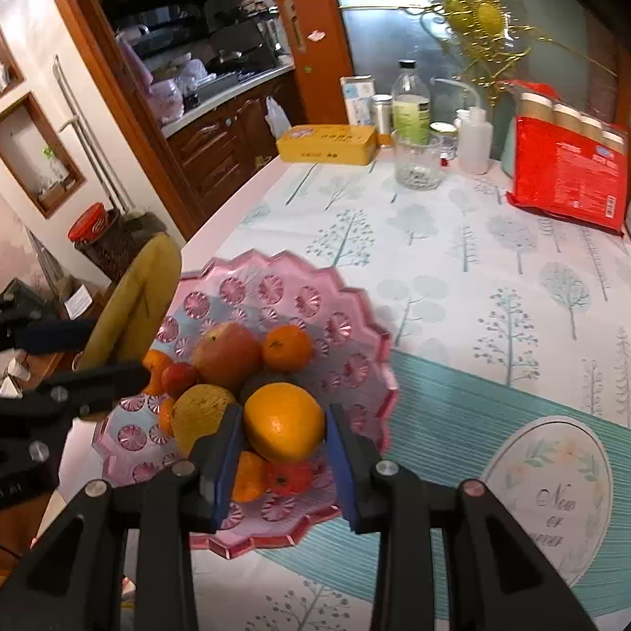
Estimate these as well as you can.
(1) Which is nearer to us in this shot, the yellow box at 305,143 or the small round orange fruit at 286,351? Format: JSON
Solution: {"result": "small round orange fruit"}
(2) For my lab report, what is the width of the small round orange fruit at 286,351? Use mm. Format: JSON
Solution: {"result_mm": 43}
